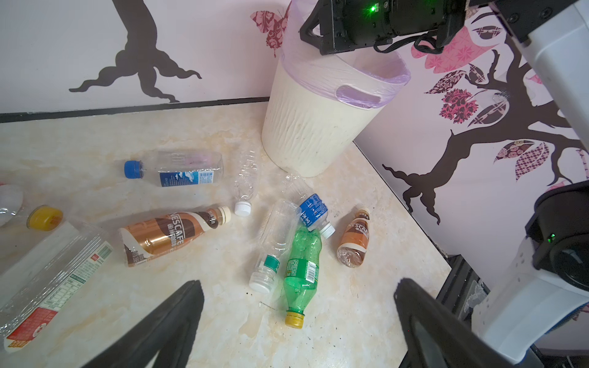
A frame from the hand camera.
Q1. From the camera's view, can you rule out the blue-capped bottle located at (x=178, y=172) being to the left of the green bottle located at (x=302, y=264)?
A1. no

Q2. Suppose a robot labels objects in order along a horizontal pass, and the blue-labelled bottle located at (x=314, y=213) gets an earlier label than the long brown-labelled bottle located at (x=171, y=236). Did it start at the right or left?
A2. right

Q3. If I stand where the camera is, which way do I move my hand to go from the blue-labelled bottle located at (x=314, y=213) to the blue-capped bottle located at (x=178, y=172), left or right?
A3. left

